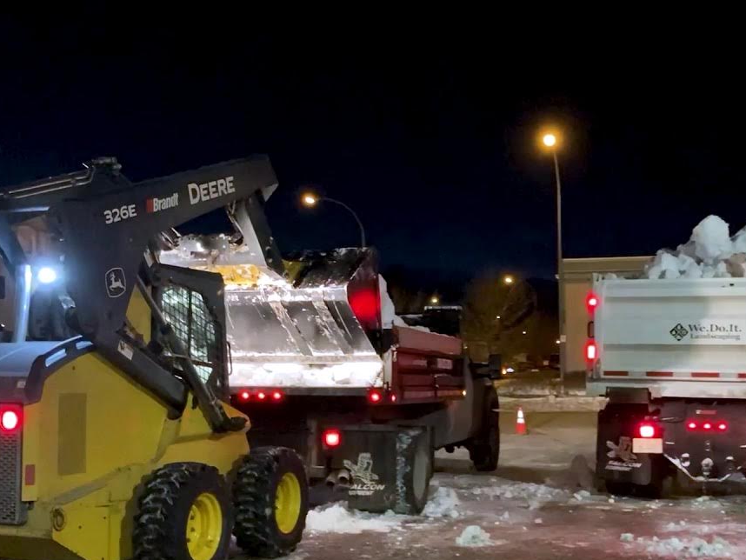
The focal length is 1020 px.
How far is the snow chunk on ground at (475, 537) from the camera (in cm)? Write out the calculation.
Edges: (455, 539), (490, 536)
True size ~ 32.4 cm
Size in pixels = sqrt((490 - 455)**2 + (539 - 536)**2) = 35 px
Distance = focal length * true size / size in pixels = 1020 * 32.4 / 35 = 944.2 cm
